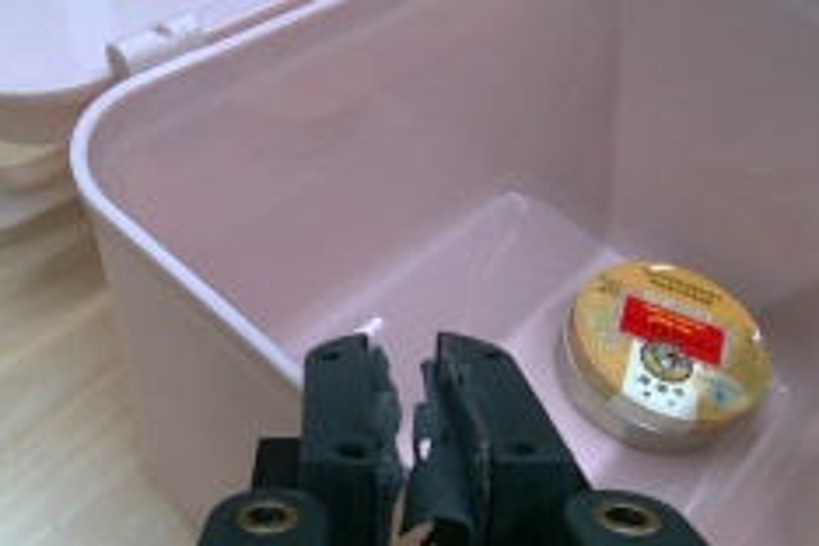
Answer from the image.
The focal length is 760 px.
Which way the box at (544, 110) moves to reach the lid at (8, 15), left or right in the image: left.
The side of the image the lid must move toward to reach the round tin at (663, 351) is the right.
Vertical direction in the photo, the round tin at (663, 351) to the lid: up.
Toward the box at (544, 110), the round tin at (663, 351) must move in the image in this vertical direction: up.
